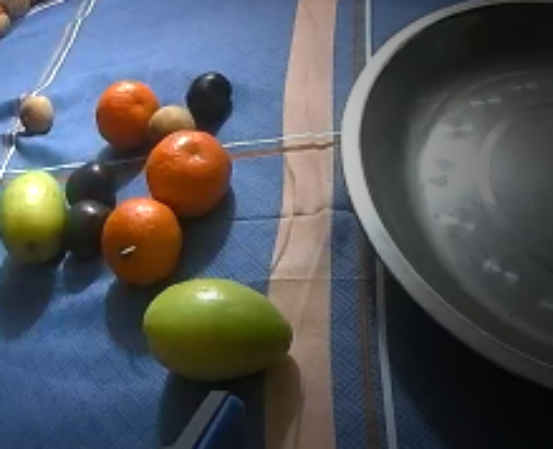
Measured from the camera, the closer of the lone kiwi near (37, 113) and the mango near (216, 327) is the mango.
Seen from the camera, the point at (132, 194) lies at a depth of 25.6 cm.
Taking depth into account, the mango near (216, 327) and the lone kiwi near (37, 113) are 22.0 cm apart.
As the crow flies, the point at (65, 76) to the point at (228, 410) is 31.5 cm.
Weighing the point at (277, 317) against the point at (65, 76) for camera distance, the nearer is the point at (277, 317).
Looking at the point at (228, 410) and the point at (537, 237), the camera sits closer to the point at (228, 410).
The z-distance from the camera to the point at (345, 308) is 19.4 cm.
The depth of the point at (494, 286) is 18.5 cm.
